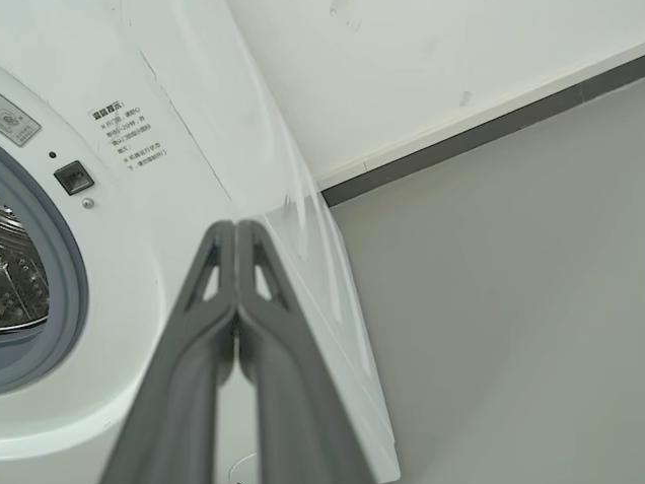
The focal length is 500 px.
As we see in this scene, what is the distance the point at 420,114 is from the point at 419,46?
12.9cm

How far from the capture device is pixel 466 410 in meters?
0.651

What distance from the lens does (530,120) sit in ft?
3.302

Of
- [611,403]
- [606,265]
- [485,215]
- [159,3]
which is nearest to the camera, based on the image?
[159,3]

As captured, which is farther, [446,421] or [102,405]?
[446,421]

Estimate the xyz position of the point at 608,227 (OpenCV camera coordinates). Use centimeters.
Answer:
(39.6, -2.2, 77.7)

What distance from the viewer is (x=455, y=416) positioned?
64.9cm

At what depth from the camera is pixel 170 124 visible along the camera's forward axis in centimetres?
31.0

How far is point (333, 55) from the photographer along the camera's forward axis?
2.960 feet

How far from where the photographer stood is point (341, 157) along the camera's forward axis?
1.023m

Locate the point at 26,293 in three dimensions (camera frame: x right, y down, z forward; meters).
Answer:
(-0.438, 0.079, 0.690)

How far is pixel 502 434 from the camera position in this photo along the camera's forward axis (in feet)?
2.015

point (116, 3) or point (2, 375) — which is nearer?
point (116, 3)

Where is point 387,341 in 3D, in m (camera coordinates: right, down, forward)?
(0.091, 0.143, 0.771)

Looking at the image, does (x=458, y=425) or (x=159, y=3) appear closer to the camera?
(x=159, y=3)

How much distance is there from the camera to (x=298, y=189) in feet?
2.327

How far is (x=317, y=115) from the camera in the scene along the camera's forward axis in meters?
0.966

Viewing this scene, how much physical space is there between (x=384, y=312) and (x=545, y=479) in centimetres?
31.3

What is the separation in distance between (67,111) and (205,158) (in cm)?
9.4

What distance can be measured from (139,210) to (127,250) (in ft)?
0.190

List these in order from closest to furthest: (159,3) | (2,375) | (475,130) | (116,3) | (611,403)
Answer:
(116,3), (159,3), (2,375), (611,403), (475,130)

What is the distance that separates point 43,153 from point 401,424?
534 millimetres

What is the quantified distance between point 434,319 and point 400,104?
419 millimetres
